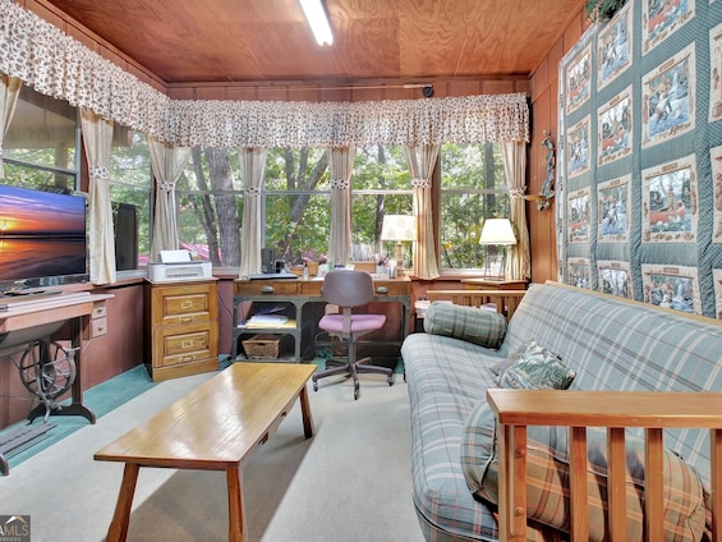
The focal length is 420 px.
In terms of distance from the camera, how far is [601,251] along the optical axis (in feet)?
7.77

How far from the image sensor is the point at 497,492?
989 mm

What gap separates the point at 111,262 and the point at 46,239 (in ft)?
2.84

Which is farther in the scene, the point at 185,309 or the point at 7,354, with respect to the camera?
the point at 185,309

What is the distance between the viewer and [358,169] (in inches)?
168

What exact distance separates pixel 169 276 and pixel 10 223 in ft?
4.48

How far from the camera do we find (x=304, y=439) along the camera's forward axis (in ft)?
7.75

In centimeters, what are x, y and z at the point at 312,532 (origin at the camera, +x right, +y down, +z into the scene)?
(-18, 97, 158)

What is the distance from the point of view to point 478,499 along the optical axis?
1.06 metres

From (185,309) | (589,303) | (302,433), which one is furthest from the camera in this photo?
(185,309)

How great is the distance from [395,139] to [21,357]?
3.32 meters

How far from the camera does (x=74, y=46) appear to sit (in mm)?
2950

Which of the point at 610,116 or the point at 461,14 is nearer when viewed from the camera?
the point at 610,116

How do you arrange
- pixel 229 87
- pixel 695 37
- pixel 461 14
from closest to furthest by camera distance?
1. pixel 695 37
2. pixel 461 14
3. pixel 229 87

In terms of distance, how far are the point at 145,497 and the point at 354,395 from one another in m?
1.55

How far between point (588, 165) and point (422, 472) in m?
2.13

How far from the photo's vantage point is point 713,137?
1501 mm

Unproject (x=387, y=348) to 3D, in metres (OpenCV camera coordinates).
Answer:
(0.26, 0.76, 4.16)

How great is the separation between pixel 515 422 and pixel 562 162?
257cm

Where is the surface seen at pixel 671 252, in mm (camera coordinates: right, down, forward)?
(1283, -76, 1755)

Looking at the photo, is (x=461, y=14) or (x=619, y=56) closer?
(x=619, y=56)

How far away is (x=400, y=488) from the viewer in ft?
6.15

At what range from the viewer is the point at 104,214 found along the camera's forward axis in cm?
325
